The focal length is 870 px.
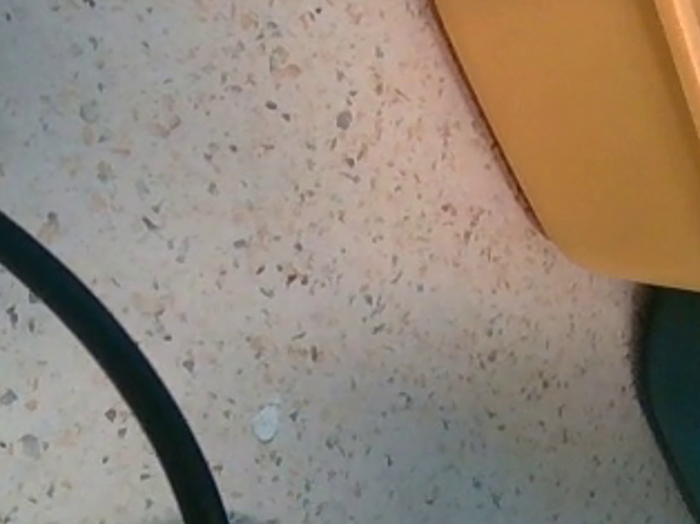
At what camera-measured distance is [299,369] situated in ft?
0.64

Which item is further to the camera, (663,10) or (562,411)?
(562,411)

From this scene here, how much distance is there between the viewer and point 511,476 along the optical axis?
0.26m

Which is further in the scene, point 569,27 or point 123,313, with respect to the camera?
point 569,27

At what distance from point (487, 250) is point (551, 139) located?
3.8cm

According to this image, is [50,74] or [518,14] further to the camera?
[518,14]

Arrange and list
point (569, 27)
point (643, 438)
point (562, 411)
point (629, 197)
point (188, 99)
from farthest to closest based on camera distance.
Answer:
point (643, 438) → point (562, 411) → point (629, 197) → point (569, 27) → point (188, 99)

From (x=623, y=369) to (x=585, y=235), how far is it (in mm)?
80

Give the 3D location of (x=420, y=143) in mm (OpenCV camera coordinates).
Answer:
(17, -30, 223)

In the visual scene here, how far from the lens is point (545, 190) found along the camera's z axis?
9.38 inches

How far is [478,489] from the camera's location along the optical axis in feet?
0.81

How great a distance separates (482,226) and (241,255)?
0.08 m

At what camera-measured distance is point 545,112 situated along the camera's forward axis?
0.21 m

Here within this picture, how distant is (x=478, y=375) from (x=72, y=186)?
133 mm

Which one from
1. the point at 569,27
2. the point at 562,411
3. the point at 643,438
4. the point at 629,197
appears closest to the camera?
the point at 569,27

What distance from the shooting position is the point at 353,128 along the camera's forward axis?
20.5 centimetres

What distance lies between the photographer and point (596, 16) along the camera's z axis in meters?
0.18

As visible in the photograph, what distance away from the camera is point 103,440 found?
6.31 inches

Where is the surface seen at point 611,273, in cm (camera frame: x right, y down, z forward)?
(7.2, 0.3, 25.4)

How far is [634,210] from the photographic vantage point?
0.720 ft

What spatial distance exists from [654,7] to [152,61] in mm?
96

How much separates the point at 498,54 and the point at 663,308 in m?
0.13

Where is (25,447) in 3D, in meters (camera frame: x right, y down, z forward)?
(-0.058, 0.033, 0.149)
